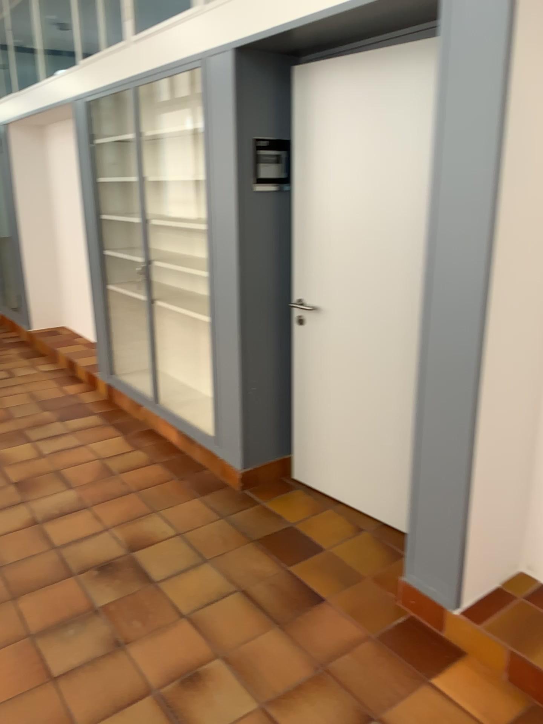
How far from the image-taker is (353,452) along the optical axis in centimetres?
293

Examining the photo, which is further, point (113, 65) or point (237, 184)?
point (113, 65)

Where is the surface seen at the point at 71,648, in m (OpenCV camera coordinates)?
(-0.70, 1.03, 2.11)

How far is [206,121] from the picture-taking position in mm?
2846

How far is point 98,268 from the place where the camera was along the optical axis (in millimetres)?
4527

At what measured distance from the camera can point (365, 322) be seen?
107 inches

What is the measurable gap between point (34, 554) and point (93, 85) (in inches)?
107

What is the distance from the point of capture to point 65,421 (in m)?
4.16

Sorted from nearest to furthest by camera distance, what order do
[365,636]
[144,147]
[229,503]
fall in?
[365,636] < [229,503] < [144,147]

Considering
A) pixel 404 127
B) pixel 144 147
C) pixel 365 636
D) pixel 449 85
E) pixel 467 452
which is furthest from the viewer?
pixel 144 147

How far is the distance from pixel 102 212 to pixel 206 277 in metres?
1.87

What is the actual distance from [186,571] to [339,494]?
896mm

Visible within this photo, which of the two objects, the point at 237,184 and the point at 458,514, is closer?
the point at 458,514

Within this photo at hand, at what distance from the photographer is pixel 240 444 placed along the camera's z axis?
10.6 ft

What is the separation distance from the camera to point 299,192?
2852mm

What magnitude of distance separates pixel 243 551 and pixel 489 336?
1.45 metres

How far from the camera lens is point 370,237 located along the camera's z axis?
2.60m

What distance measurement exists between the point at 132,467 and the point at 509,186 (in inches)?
99.3

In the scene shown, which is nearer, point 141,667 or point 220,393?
point 141,667

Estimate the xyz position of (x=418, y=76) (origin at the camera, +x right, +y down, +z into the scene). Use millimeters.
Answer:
(565, -1059, 2285)

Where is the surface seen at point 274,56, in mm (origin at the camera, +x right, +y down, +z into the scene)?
(18, -1344, 2707)

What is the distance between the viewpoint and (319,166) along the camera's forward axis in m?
2.73

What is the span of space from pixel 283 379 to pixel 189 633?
1442 mm
